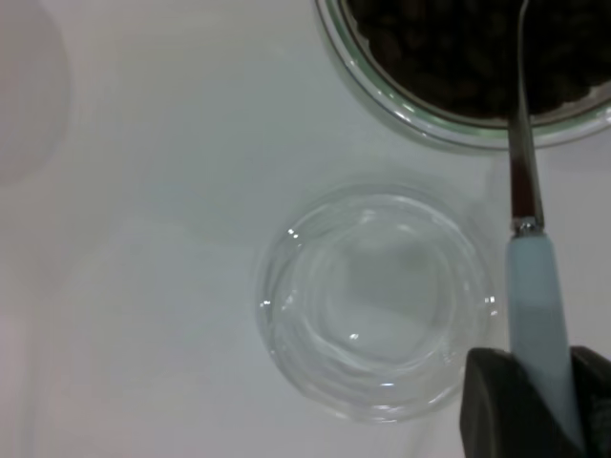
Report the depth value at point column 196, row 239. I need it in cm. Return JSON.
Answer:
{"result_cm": 23.1}
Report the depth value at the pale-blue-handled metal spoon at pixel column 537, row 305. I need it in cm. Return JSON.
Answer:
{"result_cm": 10.4}
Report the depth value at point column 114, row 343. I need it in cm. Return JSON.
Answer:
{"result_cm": 24.7}
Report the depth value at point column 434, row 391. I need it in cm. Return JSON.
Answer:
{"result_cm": 22.9}
